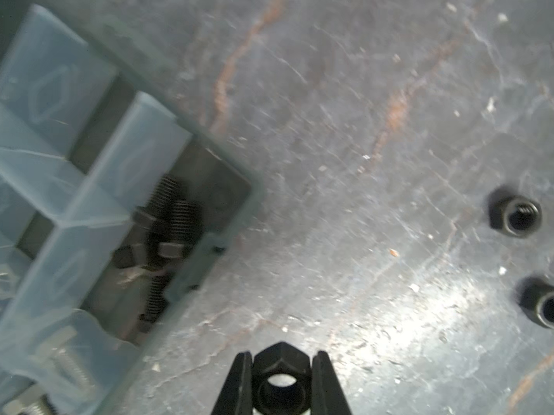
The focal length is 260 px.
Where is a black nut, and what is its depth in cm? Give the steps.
Location: (515, 213)
Edge pixels: (515, 195), (515, 236)
Size in the image = 236 - 195 = 41 px
Physical size ≈ 2.2 cm
Depth = focal length × physical size / size in the image = 260 × 2.2 / 41 = 14.0 cm
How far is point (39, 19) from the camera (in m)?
0.12
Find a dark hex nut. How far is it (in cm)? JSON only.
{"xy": [280, 402], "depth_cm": 7.7}
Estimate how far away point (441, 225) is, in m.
0.16
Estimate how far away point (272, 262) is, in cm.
17.5
